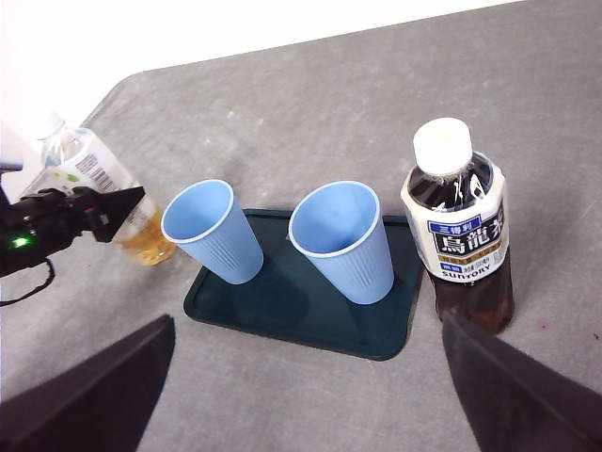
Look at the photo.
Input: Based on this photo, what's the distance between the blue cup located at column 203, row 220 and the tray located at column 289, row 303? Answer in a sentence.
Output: The actual distance between the blue cup located at column 203, row 220 and the tray located at column 289, row 303 is close to 5.3 in.
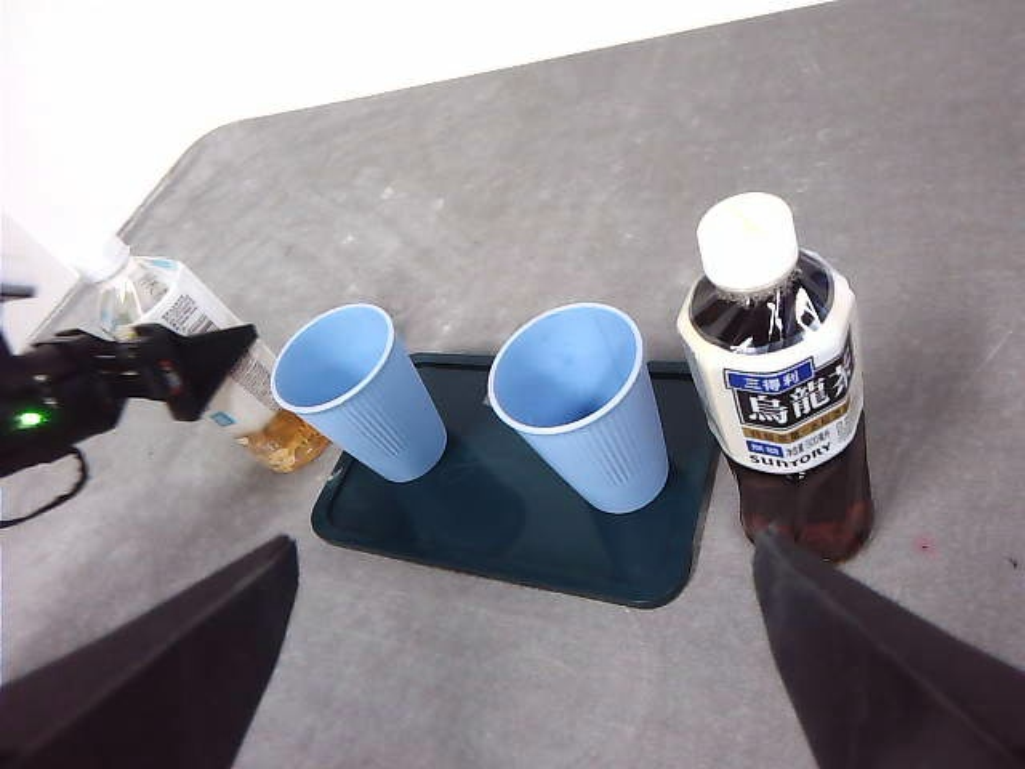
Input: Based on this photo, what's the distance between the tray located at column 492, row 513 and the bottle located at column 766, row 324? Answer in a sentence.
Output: The actual distance between the tray located at column 492, row 513 and the bottle located at column 766, row 324 is close to 9.9 in.
